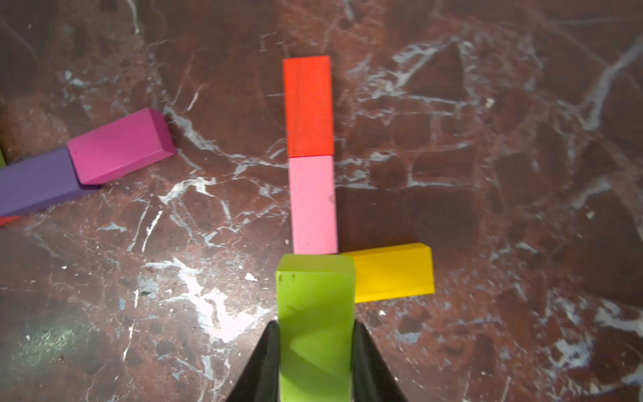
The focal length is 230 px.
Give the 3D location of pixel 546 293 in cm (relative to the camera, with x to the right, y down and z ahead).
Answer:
(16.7, 6.2, 16.2)

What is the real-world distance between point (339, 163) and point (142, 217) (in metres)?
0.148

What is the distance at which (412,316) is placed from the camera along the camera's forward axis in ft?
0.541

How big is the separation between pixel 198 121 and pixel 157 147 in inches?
1.26

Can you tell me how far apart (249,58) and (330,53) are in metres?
0.057

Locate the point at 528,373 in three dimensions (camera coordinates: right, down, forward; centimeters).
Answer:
(15.7, 11.6, 16.4)

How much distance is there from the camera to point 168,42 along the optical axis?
0.529 ft

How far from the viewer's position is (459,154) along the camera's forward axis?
160mm

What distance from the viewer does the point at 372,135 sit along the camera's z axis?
0.160 m

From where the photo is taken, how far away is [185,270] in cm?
16.6

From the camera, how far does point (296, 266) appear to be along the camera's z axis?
0.089 metres

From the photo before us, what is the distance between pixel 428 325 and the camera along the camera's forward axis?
0.541 feet

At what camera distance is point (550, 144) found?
0.519ft

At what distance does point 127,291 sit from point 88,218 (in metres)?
0.057

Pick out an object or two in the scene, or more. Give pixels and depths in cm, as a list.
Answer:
- yellow block (393,271): 15.0 cm
- pink bar (313,205): 14.8 cm
- lime green block (314,296): 8.5 cm
